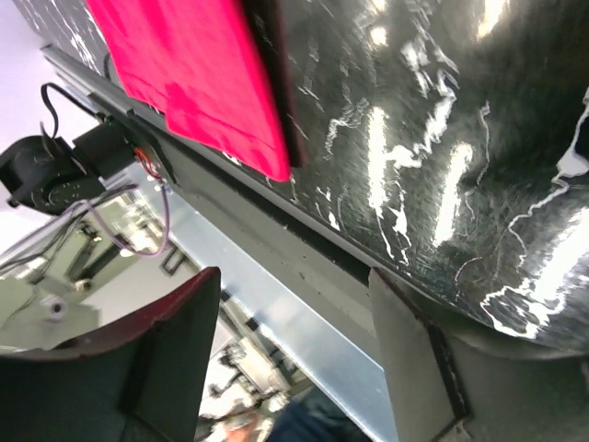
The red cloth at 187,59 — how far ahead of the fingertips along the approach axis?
~0.128 m
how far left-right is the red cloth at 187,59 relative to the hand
0.063 m left
